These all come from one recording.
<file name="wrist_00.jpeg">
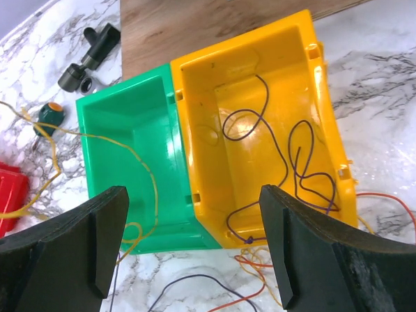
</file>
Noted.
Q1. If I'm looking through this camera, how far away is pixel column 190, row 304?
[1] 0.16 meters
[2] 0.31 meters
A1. 2

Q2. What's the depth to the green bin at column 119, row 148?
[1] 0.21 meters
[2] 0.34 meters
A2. 2

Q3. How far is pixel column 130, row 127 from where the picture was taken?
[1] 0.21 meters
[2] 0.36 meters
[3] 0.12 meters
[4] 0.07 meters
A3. 2

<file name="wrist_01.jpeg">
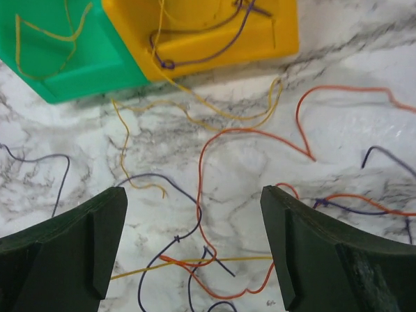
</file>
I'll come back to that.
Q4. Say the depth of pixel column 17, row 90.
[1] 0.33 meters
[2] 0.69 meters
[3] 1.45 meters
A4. 1

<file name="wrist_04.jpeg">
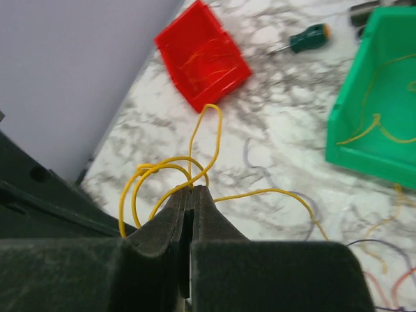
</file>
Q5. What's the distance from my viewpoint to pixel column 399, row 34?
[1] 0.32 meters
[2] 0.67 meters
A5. 1

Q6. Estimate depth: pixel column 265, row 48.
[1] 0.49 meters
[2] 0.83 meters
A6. 1

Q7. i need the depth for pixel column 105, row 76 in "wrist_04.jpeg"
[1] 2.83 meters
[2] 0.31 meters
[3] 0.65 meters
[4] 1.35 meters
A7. 3

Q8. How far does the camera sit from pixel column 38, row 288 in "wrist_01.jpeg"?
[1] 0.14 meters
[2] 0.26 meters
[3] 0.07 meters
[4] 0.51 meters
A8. 3

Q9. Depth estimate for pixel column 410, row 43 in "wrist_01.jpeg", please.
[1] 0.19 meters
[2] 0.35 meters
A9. 1

